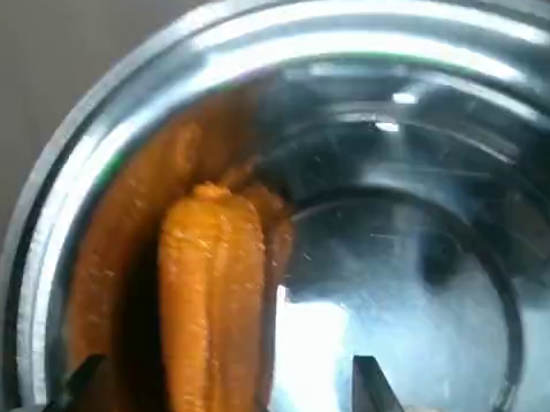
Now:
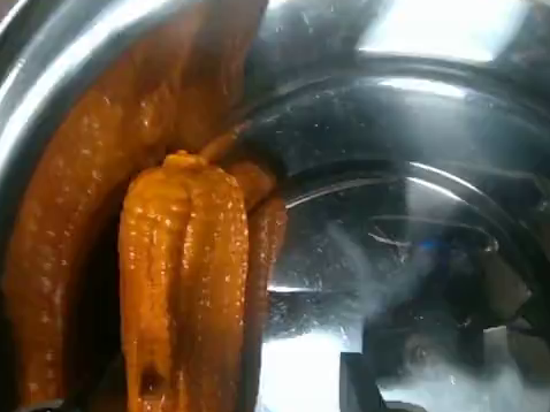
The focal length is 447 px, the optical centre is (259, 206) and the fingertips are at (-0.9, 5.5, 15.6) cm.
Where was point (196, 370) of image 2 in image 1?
[227, 360]
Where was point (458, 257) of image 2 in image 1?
[429, 258]
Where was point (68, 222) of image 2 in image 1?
[116, 242]
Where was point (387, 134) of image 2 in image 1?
[372, 164]
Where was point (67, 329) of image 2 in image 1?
[113, 327]
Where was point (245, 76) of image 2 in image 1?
[257, 124]
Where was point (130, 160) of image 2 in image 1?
[167, 190]
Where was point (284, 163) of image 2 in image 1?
[290, 189]
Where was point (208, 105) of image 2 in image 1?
[227, 144]
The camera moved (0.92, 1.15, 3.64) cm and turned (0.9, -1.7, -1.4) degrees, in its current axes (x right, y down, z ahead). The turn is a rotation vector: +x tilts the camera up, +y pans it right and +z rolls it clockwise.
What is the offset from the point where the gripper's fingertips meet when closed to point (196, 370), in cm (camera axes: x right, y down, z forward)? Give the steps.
Same point in image 1: (227, 360)
Lens distortion: small
Corrected for the turn = (227, 360) rotated by (-0.9, 1.7, 1.4) degrees = (236, 367)
Parallax in x = 236 - 196 = 40 px
Pixels from centre = 236 - 259 = -23 px
Depth = (focal length * move right - pixels from centre * move ahead) / parallax = (447 * 0.92 - (-23) * 3.64) / 40 = (411.24 - (-83.72)) / 40 = 494.96 / 40 = 12.4 cm
Right of the camera = (x - centre x) * depth / focal length = (196 - 259) * 12.4 / 447 = -1.7 cm
Down from the camera = (y - centre y) * depth / focal length = (370 - 206) * 12.4 / 447 = 4.5 cm
Offset = (right, down, depth) - fingertips = (-1.7, 4.5, 12.4) - (-0.9, 5.5, 15.6) = (-0.8, -1.0, -3.2) cm
Would the fingertips close on that exact spot? maybe
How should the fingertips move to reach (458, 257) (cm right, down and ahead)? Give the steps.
Same point in image 1: (429, 258)
Lens distortion: small
Corrected for the turn = (429, 258) rotated by (-0.9, 1.7, 1.4) degrees = (443, 270)
Parallax in x = 443 - 458 = -15 px
Pixels from centre = 443 - 259 = 184 px
Depth = (focal length * move right - pixels from centre * move ahead) / parallax = (447 * 0.92 - 184 * 3.64) / (-15) = (411.24 - 669.76) / (-15) = -258.52 / (-15) = 17.2 cm
Right of the camera = (x - centre x) * depth / focal length = (458 - 259) * 17.2 / 447 = 7.7 cm
Down from the camera = (y - centre y) * depth / focal length = (257 - 206) * 17.2 / 447 = 2.0 cm
Offset = (right, down, depth) - fingertips = (7.7, 2.0, 17.2) - (-0.9, 5.5, 15.6) = (8.6, -3.5, 1.6) cm
Would the fingertips close on that exact spot? no
